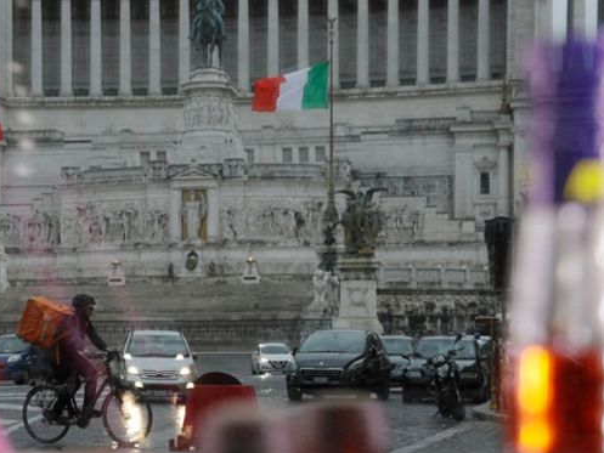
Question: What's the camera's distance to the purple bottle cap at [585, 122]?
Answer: Approximately 0.63 m.

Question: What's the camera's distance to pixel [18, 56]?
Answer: Approximately 0.92 m.

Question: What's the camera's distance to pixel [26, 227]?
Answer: Approximately 0.95 m.

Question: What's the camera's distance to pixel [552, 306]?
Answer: Approximately 0.63 m.

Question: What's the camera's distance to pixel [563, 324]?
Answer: Approximately 0.62 m.

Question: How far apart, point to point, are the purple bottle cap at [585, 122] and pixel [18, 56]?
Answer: They're about 0.34 m apart.

